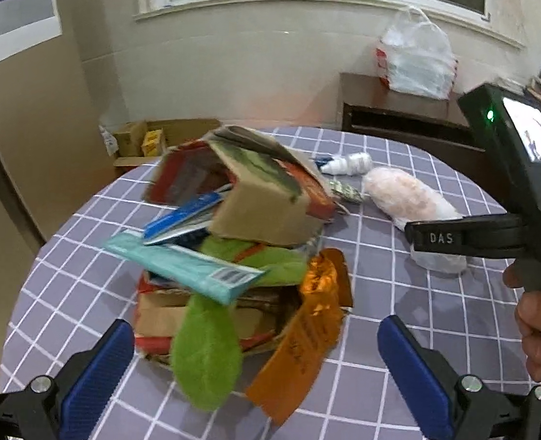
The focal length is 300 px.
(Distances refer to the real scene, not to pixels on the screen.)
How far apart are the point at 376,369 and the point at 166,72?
1.344 meters

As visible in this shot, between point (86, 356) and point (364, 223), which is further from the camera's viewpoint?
point (364, 223)

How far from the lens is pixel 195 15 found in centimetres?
96.1

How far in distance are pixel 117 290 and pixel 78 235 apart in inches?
4.23

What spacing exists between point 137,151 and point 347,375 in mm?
1276

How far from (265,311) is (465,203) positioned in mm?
280

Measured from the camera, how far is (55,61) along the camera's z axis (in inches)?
25.35

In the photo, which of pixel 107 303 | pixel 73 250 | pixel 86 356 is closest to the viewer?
pixel 86 356

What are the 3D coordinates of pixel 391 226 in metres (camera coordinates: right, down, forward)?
(0.119, 0.005, 0.277)

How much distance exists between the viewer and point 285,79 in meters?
1.099

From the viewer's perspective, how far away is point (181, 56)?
1.095 m

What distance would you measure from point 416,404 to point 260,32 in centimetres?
120.5

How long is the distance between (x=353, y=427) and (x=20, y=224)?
0.909m

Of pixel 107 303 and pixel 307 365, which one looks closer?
pixel 307 365

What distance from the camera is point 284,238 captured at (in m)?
0.193

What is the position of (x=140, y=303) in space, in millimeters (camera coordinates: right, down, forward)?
(-83, 53, 172)

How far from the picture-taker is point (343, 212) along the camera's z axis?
29.2 cm

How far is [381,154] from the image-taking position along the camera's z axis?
0.385 meters

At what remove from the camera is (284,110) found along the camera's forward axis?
3.913 feet

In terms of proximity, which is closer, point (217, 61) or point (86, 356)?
point (86, 356)

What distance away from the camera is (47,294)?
218mm

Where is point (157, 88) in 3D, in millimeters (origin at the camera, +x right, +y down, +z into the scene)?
(-509, -611, 1207)

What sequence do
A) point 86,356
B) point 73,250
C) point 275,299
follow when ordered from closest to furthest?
point 86,356
point 275,299
point 73,250
